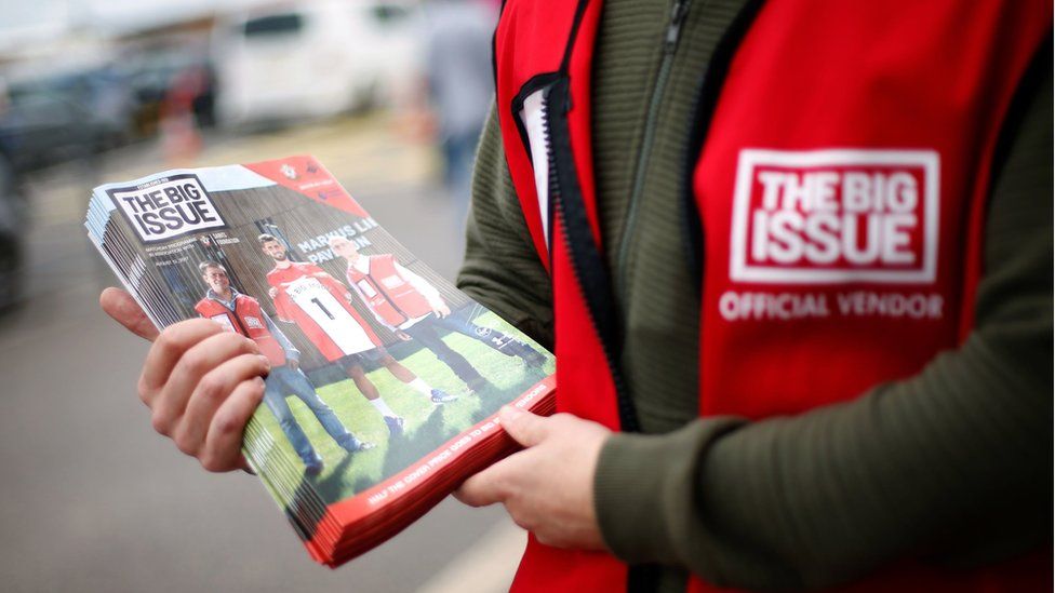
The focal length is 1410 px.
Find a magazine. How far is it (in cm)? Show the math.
Location: (325, 341)
Opposite edges: (150, 176), (468, 474)
Apparent size = sqrt((468 - 150)^2 + (474 - 176)^2) = 436 px
Actual size: about 28.0 cm
Distance from the camera = focal length * actual size / apparent size = 1410 * 28.0 / 436 = 90.6 cm
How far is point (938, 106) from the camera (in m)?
0.74
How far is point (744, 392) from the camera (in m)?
0.79
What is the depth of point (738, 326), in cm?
77.4
